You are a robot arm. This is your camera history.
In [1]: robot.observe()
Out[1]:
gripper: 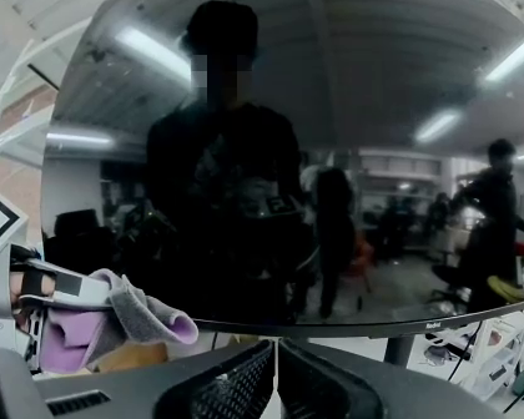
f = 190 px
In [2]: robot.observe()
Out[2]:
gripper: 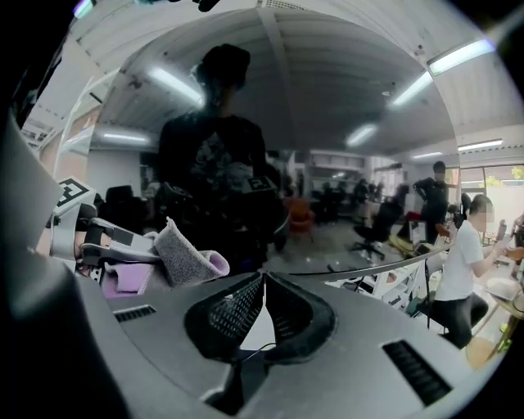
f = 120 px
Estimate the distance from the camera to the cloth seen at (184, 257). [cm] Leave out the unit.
11.3

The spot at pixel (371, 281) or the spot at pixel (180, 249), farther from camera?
spot at pixel (371, 281)

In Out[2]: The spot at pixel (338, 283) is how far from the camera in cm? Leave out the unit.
70.8

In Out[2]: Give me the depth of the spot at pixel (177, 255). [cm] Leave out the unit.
11.1

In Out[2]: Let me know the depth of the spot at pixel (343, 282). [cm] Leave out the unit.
70.5

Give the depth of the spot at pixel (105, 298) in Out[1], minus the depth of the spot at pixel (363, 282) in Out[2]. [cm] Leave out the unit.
-56.0

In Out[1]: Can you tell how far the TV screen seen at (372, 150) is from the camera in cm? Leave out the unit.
15.7

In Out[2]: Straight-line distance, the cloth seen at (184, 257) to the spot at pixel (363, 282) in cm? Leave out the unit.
112.7

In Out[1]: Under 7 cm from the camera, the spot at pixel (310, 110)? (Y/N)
N.

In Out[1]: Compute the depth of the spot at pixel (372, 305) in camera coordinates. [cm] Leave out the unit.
15.2

